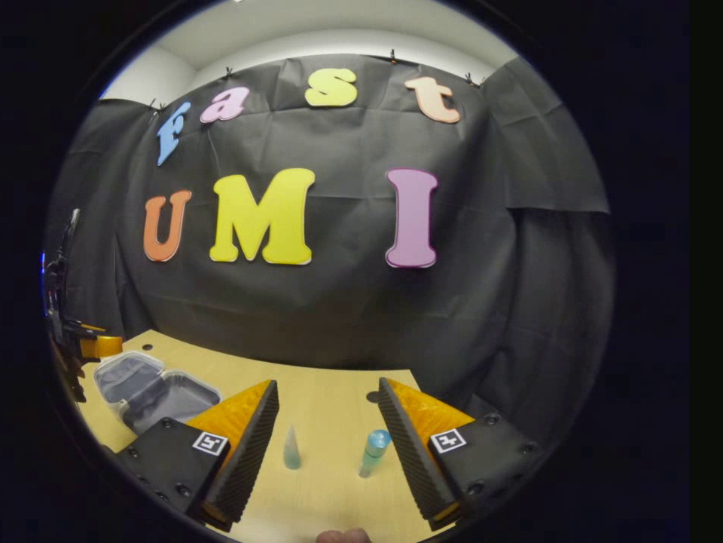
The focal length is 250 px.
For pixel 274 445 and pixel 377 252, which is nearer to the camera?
pixel 274 445

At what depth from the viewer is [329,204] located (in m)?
0.693

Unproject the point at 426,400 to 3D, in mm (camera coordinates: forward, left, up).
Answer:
(112, -39, -81)

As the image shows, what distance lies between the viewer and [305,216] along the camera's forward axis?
698 mm

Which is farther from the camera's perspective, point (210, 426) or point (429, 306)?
point (429, 306)

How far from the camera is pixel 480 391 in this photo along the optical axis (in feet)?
2.764

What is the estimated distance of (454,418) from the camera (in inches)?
3.45

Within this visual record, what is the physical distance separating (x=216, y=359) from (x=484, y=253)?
104.9 centimetres

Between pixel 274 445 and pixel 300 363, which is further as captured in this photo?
pixel 300 363

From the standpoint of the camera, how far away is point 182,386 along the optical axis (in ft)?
1.410

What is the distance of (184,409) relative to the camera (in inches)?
14.00

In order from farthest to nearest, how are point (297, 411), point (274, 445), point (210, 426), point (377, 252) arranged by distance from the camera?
point (377, 252) > point (297, 411) > point (274, 445) > point (210, 426)

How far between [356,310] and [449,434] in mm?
660

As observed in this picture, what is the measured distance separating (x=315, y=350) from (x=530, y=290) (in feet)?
2.788

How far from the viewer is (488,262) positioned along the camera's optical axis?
2.550 ft

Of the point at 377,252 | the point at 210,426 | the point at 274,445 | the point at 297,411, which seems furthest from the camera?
the point at 377,252

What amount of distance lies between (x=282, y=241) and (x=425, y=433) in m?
0.702

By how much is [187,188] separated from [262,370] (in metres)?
0.890

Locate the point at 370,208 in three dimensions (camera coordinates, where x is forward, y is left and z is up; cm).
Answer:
(68.4, -3.2, 21.2)

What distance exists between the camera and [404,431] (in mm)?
84

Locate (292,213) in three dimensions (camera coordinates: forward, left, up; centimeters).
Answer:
(69.4, 21.0, 20.5)

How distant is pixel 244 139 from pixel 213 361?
96.1 cm

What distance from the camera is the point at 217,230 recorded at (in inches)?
28.36
